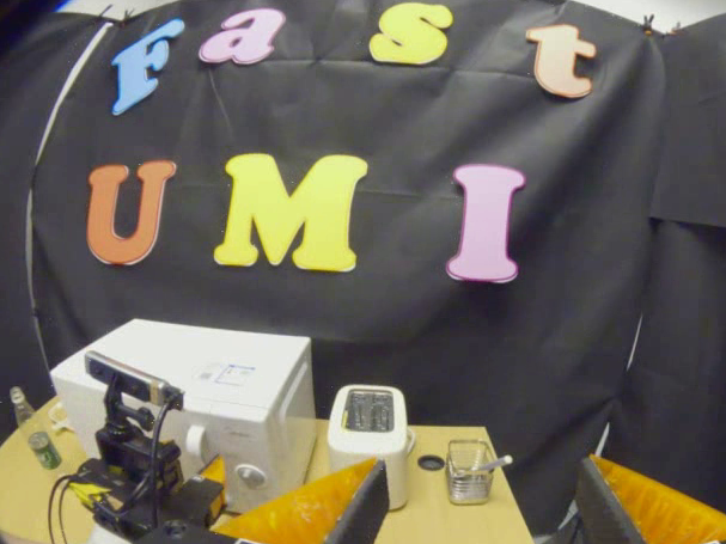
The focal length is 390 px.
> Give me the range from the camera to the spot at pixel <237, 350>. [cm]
Approx. 61.9 centimeters
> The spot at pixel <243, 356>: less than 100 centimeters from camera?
Yes
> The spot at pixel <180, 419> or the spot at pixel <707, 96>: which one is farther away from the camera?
The spot at pixel <707, 96>
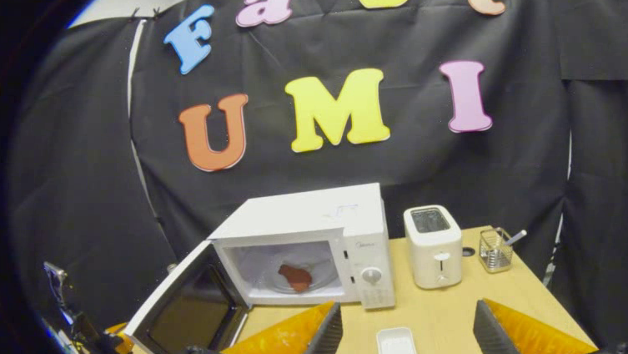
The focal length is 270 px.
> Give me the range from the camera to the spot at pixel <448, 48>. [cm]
Approx. 78.0 centimeters
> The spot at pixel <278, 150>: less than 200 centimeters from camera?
Yes
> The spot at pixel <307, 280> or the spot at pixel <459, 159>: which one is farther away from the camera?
The spot at pixel <459, 159>
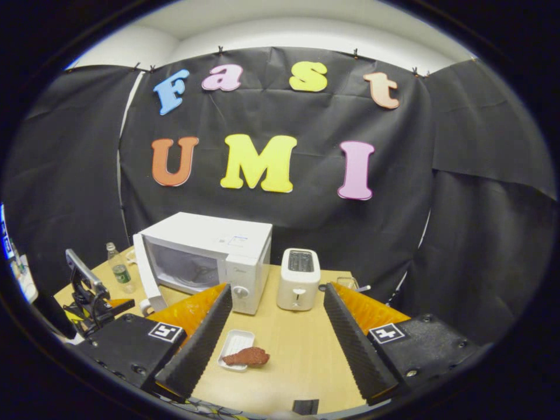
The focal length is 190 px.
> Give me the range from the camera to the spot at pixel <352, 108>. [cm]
Approx. 73.9 centimeters
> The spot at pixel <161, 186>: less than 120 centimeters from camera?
Yes
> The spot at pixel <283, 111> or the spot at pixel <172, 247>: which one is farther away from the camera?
The spot at pixel <283, 111>
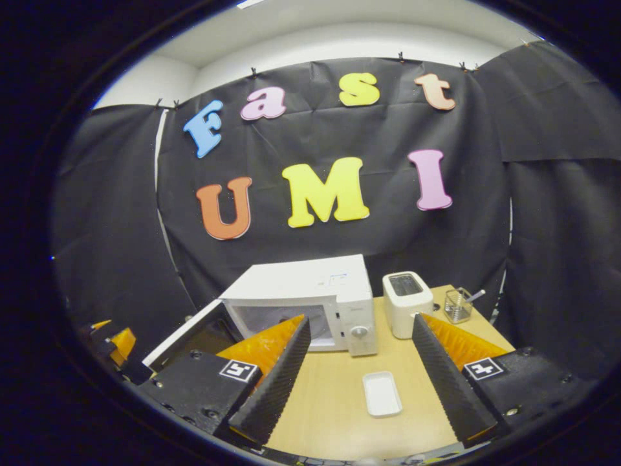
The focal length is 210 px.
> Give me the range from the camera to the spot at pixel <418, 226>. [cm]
Approx. 79.7 centimeters
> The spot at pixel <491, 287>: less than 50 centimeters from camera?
No
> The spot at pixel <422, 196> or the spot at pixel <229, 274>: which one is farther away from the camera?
The spot at pixel <229, 274>
